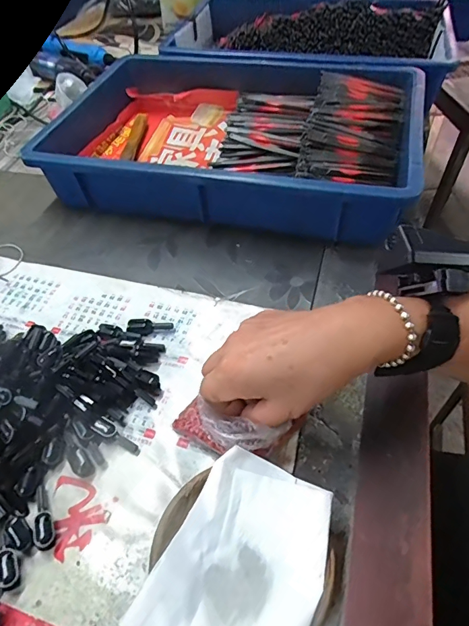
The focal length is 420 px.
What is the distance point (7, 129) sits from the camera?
0.658m

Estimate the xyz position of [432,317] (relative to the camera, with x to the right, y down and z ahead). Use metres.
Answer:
(0.126, 0.003, 0.265)

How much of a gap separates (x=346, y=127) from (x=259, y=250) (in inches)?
6.48

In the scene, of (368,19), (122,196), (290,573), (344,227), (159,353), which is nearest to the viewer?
(290,573)

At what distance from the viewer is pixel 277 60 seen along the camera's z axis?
59.8 centimetres

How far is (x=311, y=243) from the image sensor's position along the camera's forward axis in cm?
45.3

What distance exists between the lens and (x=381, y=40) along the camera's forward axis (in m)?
0.708

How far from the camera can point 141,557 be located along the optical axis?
27.7 centimetres

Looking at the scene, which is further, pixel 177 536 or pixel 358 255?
pixel 358 255

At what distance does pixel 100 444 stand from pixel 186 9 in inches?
36.84

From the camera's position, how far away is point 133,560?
277 mm

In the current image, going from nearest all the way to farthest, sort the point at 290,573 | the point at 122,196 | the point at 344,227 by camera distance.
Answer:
the point at 290,573, the point at 344,227, the point at 122,196

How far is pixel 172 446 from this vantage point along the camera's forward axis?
32.4 cm

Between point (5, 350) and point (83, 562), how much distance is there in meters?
0.188

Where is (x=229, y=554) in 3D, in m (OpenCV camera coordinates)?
(-0.003, 0.156, 0.269)

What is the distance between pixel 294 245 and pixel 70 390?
0.883 ft

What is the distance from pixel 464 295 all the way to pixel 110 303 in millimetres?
314

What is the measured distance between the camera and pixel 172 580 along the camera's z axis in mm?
254

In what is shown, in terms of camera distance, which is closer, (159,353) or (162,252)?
(159,353)

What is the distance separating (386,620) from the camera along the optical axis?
24.8cm

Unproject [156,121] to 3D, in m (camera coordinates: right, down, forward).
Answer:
(-0.121, -0.298, 0.650)

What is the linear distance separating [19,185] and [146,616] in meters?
0.531
